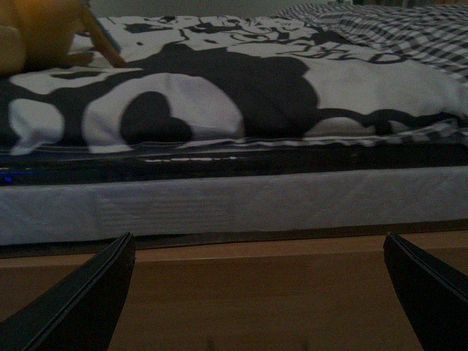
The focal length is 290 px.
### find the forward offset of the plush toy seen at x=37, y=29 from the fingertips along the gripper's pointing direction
around 25.7 cm

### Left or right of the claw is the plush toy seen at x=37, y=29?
left

